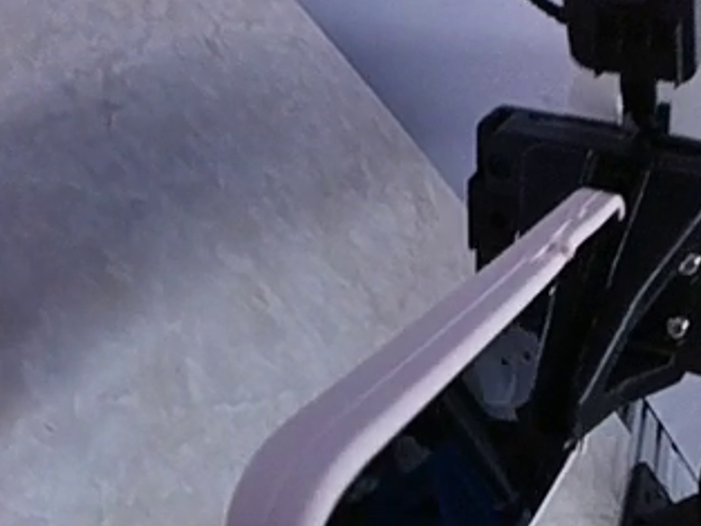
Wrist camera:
Q1. When you look at this photo, can you tell me which of the two, the pale pink phone case near (330,459) or the point at (227,448), is positioned farther away from the camera that took it?
A1. The point at (227,448)

Q2. When you look at this photo, can you tell me which of the two, the point at (310,307) or the point at (668,404), is positioned farther away from the camera that took it?
A2. The point at (668,404)

Q3. When you look at this photo, can you tell me which of the two, the point at (453,148) or the point at (325,518), is positioned farther away from the camera that took it?
A3. The point at (453,148)

Q4. When you look at this photo, can you tell me which of the two, the point at (690,41) or the point at (178,153), is positioned farther away from the camera that took it?
A4. The point at (178,153)

